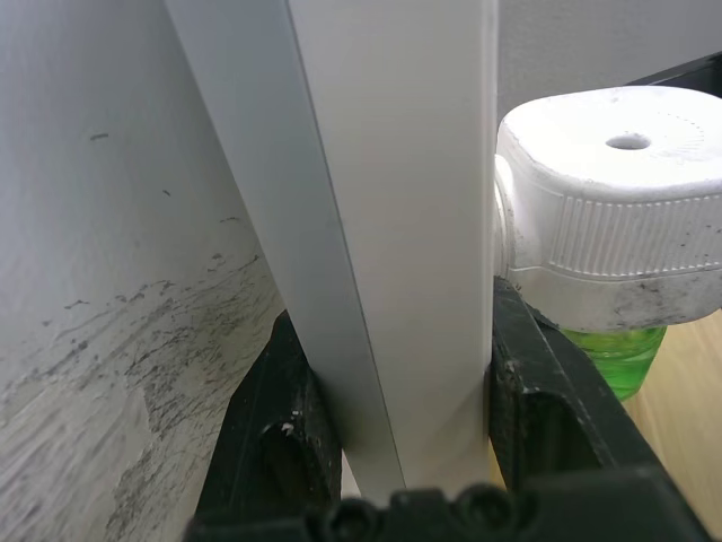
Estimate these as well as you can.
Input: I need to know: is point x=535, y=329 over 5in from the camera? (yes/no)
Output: no
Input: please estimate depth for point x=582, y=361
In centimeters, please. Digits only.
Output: 6.2
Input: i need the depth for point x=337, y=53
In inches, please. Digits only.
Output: 1.9
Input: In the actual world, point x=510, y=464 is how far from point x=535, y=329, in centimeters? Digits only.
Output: 2.0
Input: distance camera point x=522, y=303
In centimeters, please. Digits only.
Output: 7.5
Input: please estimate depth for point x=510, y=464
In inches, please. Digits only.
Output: 2.6
